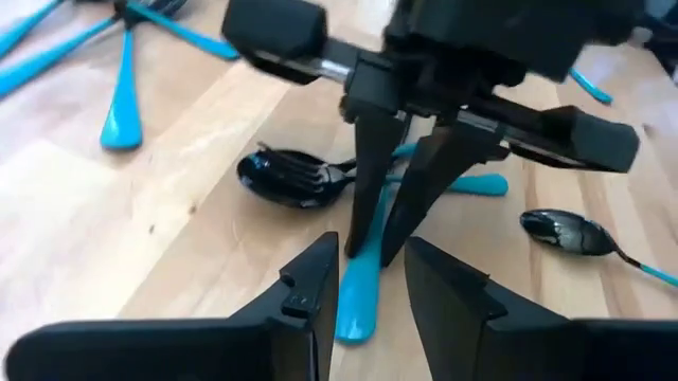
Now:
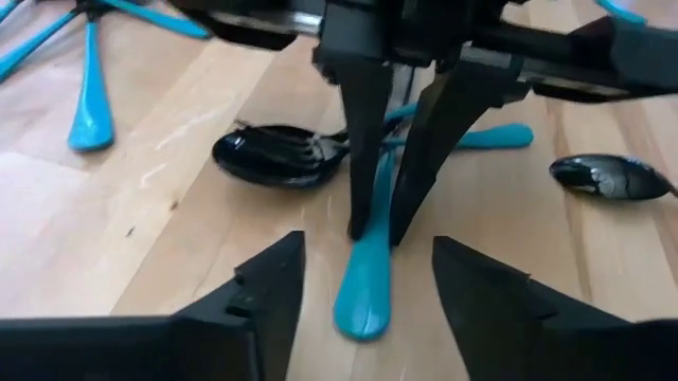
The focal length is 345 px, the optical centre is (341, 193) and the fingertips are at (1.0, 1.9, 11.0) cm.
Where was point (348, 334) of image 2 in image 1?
[340, 339]
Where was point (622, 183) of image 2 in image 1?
[578, 238]
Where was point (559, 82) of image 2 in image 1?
[532, 147]
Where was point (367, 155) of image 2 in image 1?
[371, 189]
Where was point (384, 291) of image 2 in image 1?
[372, 303]
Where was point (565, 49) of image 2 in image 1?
[538, 125]
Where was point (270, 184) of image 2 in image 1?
[281, 201]
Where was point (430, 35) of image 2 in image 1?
[436, 98]
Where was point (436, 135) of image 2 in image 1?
[432, 179]
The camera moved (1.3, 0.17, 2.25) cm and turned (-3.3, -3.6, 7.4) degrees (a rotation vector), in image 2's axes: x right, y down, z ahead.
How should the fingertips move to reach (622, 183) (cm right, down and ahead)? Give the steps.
Match in image 1: (578, 238)
Lens distortion: small
With the camera's turn undone = (578, 238) rotated by (3.3, 3.6, -7.4) degrees = (613, 186)
Shift in x = 613 − 622 = -9 px, too small to triangulate
Depth ≈ 17.7 cm
Right of the camera ≈ 14.6 cm
Down from the camera ≈ -0.5 cm
Offset = (right, down, depth) − fingertips = (14.6, -0.5, 17.7) − (1.0, 1.9, 11.0) = (13.6, -2.4, 6.7) cm
Between the fingers? no
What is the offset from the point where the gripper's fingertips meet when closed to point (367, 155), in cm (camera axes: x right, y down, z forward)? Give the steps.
Match in image 1: (371, 189)
Lens distortion: small
With the camera's turn undone = (371, 189) rotated by (3.3, 3.6, -7.4) degrees = (391, 164)
Shift in x = 391 − 367 = 24 px
Pixels from centre = 391 − 341 = 50 px
Depth = (focal length × move right − pixels from centre × move ahead) / shift = (345 × 1.3 − 50 × 2.25) / 24 = (448.5 − 112.5) / 24 = 336 / 24 = 14.0 cm
Right of the camera = (x − centre x) × depth / focal length = (367 − 341) × 14.0 / 345 = 1.1 cm
Down from the camera = (y − centre y) × depth / focal length = (155 − 193) × 14.0 / 345 = -1.5 cm
Offset = (right, down, depth) − fingertips = (1.1, -1.5, 14.0) − (1.0, 1.9, 11.0) = (0.1, -3.4, 3.0) cm
Between the fingers? no
